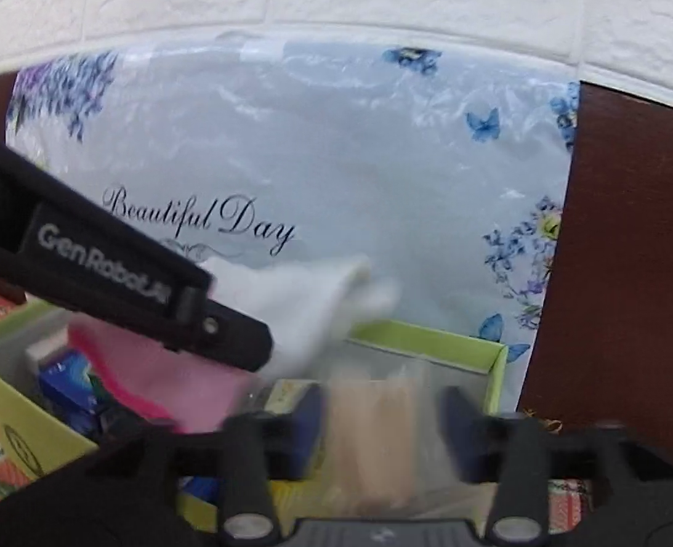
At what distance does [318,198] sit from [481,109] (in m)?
0.106

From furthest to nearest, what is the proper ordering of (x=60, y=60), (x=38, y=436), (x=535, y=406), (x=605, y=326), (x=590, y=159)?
(x=60, y=60), (x=535, y=406), (x=605, y=326), (x=590, y=159), (x=38, y=436)

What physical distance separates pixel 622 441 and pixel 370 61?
0.227 meters

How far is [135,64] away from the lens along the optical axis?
0.939 feet

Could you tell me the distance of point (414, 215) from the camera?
0.253 metres

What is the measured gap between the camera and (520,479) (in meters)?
0.066

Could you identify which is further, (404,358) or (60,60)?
(60,60)

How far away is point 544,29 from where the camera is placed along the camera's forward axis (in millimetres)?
217

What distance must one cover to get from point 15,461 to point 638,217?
1.288 ft

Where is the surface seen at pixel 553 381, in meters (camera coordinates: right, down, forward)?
(0.132, 0.067, 0.254)

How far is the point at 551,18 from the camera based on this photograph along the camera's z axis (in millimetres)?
213

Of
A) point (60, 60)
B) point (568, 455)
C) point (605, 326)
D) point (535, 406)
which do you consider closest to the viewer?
point (568, 455)

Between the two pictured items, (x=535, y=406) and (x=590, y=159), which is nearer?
(x=590, y=159)

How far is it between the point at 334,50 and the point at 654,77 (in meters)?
0.190

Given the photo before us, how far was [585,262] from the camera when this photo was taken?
0.228 meters

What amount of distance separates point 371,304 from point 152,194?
0.177 metres

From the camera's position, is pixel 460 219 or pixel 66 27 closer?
pixel 460 219

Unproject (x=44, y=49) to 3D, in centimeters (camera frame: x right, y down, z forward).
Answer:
(-29.3, -21.8, 34.3)

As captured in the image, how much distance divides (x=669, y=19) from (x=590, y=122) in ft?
0.314

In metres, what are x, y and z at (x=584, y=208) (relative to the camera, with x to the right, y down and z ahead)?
(0.133, -0.036, 0.220)

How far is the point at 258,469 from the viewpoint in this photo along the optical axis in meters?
0.074

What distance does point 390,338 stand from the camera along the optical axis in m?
0.261

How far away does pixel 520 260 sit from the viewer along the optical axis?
0.239 meters
